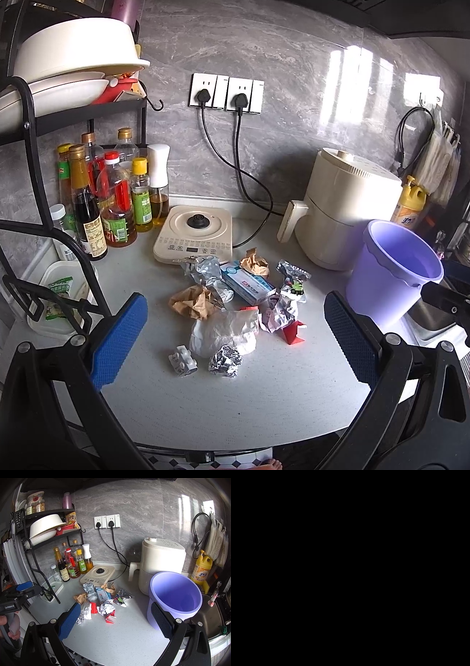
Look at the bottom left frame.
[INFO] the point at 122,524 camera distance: 18.6 in
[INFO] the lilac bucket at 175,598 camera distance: 12.2 in
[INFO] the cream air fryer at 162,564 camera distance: 12.0 in
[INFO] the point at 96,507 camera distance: 17.2 in
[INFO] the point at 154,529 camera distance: 17.0 in
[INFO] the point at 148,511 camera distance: 14.9 in
